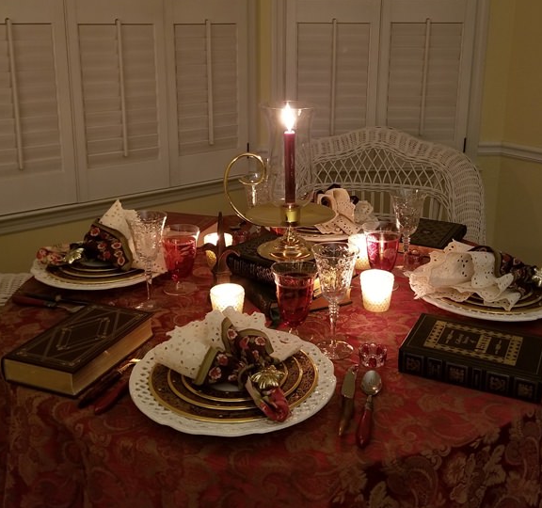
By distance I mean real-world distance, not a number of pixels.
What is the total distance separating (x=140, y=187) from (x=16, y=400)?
168 cm

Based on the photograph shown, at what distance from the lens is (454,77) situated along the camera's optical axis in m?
3.05

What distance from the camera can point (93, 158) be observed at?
108 inches

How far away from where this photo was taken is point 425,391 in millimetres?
1252

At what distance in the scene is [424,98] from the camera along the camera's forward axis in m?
3.04

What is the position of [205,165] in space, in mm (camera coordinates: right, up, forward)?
(-272, 370, 3049)

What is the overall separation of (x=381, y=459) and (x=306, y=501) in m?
0.13

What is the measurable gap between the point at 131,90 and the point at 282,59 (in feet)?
2.12

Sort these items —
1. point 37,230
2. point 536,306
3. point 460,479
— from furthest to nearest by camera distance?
point 37,230 > point 536,306 > point 460,479

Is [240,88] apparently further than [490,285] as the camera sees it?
Yes

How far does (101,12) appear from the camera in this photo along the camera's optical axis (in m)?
2.62

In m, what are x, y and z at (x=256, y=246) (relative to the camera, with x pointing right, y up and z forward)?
(-0.03, 0.02, 1.69)

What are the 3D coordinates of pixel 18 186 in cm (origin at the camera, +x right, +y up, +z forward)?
(-88, 24, 258)

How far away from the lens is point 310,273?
1375 mm

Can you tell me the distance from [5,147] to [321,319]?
1496 millimetres

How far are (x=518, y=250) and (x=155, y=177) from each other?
1.58 m

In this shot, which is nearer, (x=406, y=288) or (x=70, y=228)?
(x=406, y=288)

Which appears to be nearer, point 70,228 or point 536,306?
point 536,306

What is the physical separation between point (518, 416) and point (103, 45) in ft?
6.74

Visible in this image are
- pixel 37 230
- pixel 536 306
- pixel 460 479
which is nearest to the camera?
pixel 460 479

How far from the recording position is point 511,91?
3091 mm

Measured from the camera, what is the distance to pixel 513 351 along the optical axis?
51.2 inches

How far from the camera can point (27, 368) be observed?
4.20 ft
